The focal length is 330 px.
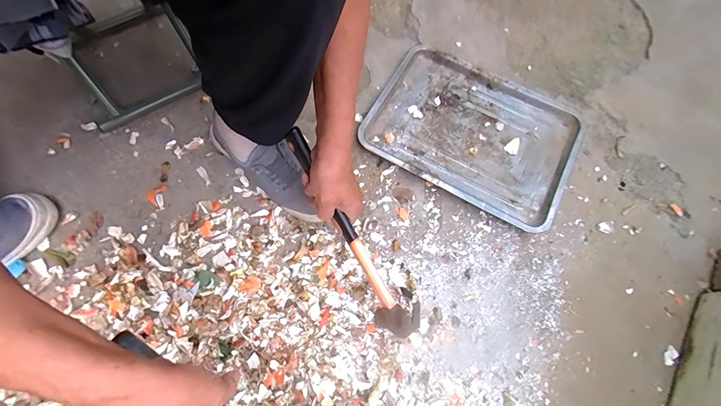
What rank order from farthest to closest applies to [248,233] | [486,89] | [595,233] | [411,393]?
[486,89] > [595,233] > [248,233] > [411,393]

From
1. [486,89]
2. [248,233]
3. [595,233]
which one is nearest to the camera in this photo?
[248,233]

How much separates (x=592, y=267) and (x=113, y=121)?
0.937 m

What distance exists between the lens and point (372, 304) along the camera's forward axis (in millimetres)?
532

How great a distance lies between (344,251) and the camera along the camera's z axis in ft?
1.855

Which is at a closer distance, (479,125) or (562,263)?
(562,263)

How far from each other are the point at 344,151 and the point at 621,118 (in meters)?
0.746

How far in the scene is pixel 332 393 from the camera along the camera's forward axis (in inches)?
18.67

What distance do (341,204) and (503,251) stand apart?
345 mm

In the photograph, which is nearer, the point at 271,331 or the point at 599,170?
the point at 271,331

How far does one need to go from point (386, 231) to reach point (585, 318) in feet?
1.258

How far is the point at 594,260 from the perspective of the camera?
2.030 feet

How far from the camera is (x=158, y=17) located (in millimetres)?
695

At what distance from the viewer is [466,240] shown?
603 millimetres

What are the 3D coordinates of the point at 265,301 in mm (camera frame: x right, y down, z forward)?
(-149, 154, 511)

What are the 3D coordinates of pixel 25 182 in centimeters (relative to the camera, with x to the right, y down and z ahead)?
(-58.3, -3.6, 56.7)

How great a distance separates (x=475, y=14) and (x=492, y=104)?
280 millimetres

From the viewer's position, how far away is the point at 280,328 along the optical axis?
1.682 feet

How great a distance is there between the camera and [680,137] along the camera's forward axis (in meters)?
0.769

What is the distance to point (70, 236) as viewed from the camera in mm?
542

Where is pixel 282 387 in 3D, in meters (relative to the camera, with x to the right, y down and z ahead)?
(-0.117, 0.277, 0.489)

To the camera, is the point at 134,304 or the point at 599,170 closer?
the point at 134,304

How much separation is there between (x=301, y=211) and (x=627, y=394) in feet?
2.060
